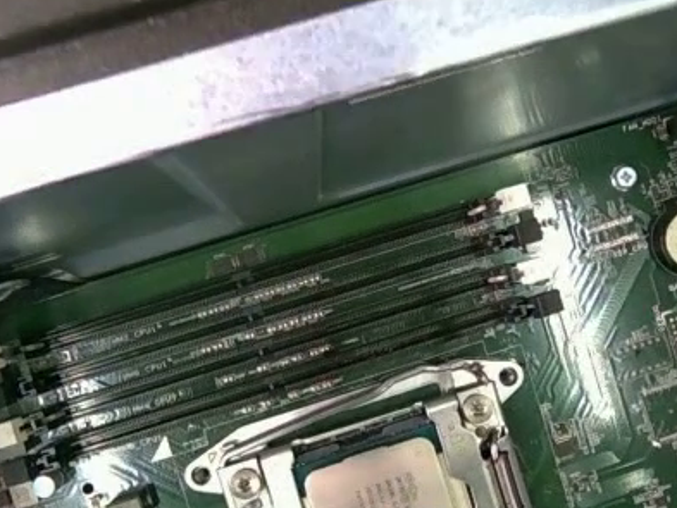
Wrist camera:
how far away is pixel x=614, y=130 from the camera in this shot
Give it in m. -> Around 0.207 m
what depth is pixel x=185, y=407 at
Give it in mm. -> Around 196 mm
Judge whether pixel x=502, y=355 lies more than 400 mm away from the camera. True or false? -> False
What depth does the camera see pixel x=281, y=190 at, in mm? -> Around 156 mm
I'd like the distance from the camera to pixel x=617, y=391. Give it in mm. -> Around 202 mm
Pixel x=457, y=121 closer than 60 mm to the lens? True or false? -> False
